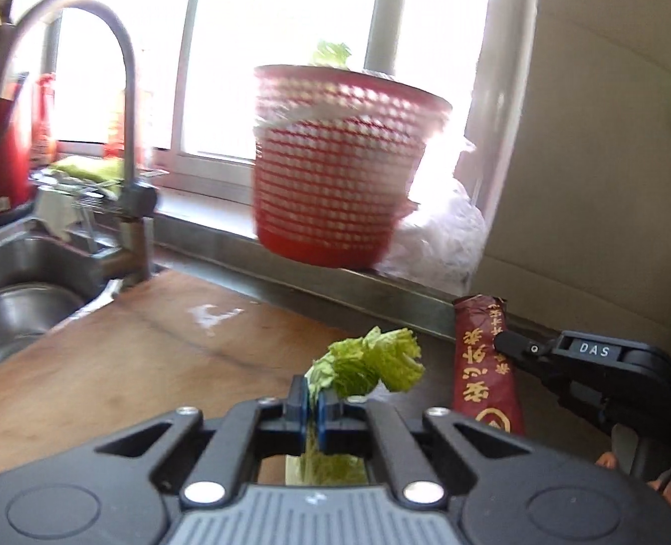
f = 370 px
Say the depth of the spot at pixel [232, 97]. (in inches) approximately 22.4 in
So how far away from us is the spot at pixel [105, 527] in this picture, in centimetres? approximately 4.0 cm
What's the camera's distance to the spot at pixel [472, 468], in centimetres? approximately 6.2 cm
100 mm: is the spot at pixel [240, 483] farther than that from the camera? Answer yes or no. no
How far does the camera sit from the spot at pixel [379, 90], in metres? approximately 0.304 m
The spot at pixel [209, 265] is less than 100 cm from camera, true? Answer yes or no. yes
